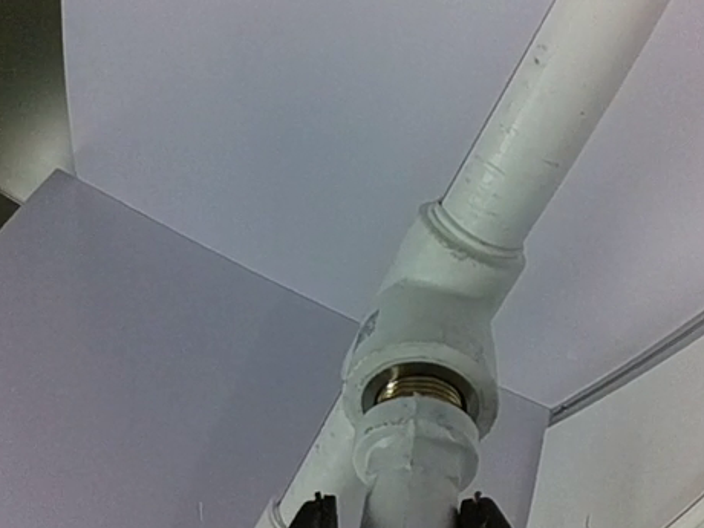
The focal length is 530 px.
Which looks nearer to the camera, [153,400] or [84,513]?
[84,513]

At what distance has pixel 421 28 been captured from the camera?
46.1cm

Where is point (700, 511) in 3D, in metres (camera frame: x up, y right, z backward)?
(-0.250, 0.340, -0.403)

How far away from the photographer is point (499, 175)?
0.382 ft

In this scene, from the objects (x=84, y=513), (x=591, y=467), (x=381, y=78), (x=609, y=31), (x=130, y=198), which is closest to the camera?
(x=609, y=31)

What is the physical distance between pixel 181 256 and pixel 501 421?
1.980 ft

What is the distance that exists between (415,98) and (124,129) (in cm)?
46.0

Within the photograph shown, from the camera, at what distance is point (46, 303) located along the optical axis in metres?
0.73

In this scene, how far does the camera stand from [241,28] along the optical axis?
53.4 cm

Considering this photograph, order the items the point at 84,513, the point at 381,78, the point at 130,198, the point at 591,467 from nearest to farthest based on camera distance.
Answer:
the point at 381,78
the point at 84,513
the point at 591,467
the point at 130,198

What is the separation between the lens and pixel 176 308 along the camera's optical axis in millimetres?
803

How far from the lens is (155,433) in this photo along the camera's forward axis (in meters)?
0.69

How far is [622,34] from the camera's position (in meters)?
0.09

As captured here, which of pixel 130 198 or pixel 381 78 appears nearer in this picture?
pixel 381 78

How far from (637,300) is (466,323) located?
1.930 feet

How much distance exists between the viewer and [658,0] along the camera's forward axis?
0.09 m

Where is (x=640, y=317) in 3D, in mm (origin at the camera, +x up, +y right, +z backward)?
(-73, 382, -627)

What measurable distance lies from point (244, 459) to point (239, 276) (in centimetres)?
30.5

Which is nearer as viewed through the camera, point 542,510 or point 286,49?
point 286,49

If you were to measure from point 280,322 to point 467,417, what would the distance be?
750 millimetres

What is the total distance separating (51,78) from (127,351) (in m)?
0.45

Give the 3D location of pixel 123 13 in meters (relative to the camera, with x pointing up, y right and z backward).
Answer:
(0.311, -0.293, -0.571)

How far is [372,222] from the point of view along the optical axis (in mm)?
688
